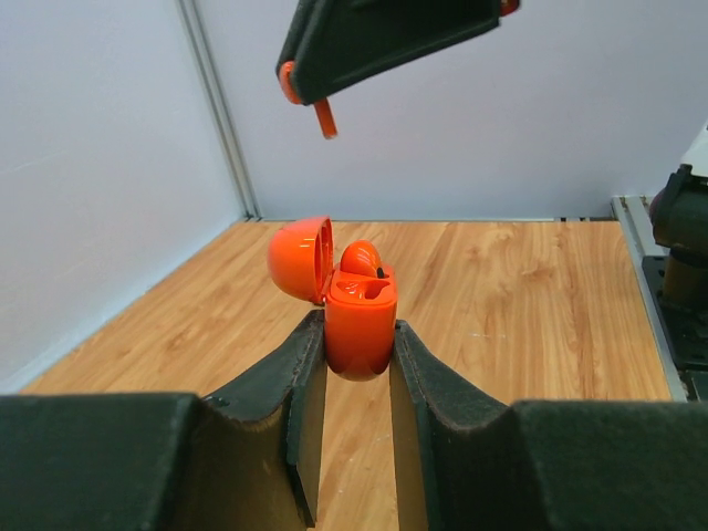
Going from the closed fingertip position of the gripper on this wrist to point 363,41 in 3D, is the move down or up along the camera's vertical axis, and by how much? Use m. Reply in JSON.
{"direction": "up", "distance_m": 0.102}

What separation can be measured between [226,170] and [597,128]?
2.333 feet

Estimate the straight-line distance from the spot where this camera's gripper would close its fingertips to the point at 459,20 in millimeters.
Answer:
120

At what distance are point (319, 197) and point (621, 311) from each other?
2.030ft

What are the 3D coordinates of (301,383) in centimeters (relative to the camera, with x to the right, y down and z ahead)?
(-1.2, 2.3, 8.6)

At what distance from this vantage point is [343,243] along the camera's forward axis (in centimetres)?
74.1

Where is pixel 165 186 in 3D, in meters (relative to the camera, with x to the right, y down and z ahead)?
(-0.353, -0.150, 0.775)

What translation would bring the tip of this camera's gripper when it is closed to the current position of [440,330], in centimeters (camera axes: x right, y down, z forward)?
(9.4, 5.2, 35.3)

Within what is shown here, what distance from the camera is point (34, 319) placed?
1.891 feet

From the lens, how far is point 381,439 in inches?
15.21

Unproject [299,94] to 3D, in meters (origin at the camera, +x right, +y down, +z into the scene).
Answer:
(-0.023, -0.065, 0.159)

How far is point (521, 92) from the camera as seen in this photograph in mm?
691

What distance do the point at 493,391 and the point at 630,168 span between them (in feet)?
1.661

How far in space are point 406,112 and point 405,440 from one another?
0.755 meters

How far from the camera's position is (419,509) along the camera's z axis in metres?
0.068

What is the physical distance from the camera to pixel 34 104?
1.852 feet

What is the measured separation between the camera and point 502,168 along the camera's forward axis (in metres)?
0.764

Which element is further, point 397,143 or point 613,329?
point 397,143

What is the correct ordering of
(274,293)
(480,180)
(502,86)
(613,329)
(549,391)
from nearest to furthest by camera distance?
(549,391) → (613,329) → (274,293) → (502,86) → (480,180)

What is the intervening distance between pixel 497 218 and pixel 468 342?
1.332 ft

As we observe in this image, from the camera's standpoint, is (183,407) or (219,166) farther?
(219,166)

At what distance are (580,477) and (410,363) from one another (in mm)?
69

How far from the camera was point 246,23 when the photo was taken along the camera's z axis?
78.0 cm

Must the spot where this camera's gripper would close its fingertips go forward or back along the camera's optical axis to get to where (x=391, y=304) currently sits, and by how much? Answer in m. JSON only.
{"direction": "back", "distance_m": 0.034}

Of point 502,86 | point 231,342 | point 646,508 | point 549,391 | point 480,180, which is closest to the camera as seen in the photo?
point 646,508

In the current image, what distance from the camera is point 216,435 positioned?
43mm

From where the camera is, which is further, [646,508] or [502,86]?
[502,86]
